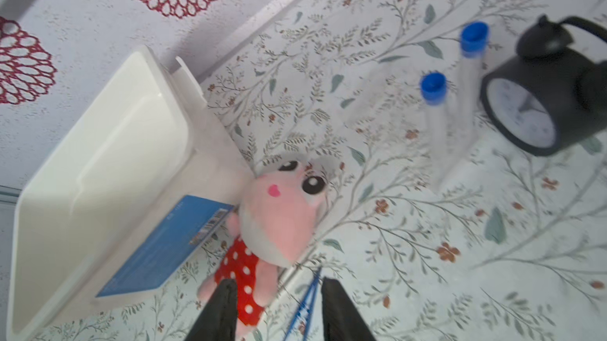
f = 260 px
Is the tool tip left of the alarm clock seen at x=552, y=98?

Yes

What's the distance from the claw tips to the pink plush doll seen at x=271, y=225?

Estimated at 7.6 in.

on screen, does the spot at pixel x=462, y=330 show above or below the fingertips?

The spot at pixel x=462, y=330 appears below the fingertips in the picture.

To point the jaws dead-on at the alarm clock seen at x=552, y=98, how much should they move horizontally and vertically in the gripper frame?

The gripper should go 8.3 in right and 1.1 in up.

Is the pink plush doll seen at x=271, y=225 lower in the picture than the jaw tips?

No.

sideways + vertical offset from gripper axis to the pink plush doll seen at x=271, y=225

You'd move 0.2 in left and 4.5 in down.

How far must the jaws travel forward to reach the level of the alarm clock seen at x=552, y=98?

5.1 in forward.

